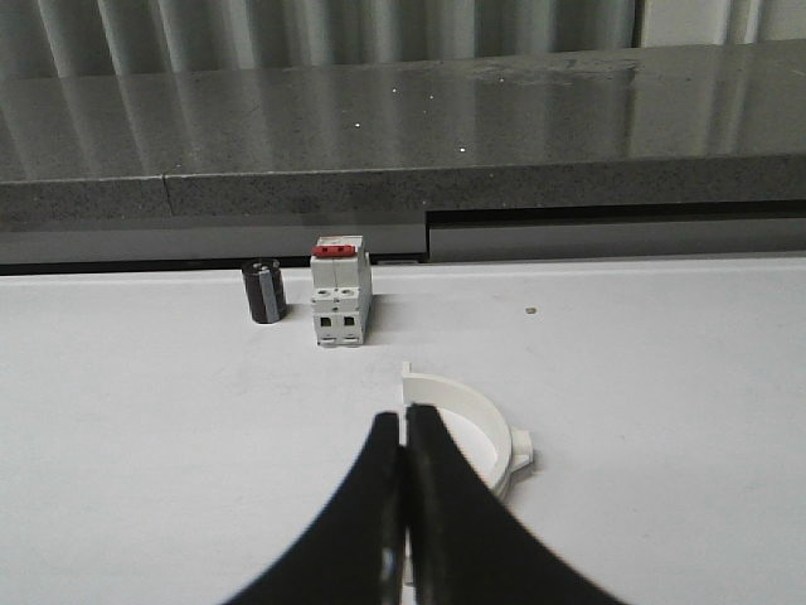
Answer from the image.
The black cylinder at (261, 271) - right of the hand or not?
No.
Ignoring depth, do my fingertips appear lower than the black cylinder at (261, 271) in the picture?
Yes.
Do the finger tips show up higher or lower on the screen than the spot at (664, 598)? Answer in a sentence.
In the 2D image, the finger tips appear higher than the spot at (664, 598).
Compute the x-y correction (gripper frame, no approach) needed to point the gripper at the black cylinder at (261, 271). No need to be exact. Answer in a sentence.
You'd move 11cm to the left and 9cm down.
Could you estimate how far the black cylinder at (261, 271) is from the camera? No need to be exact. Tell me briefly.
Roughly 49cm from the viewpoint.
